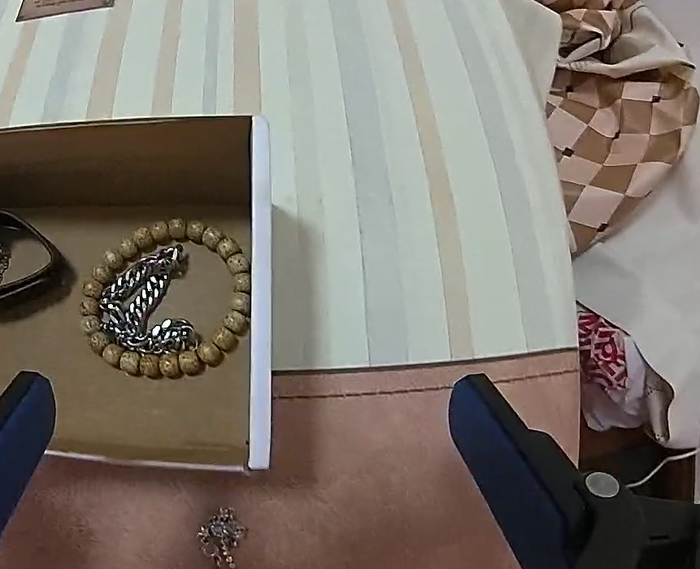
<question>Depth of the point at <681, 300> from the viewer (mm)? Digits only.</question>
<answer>536</answer>
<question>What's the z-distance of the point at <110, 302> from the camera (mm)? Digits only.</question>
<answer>205</answer>
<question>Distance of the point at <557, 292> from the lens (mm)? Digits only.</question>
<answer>244</answer>
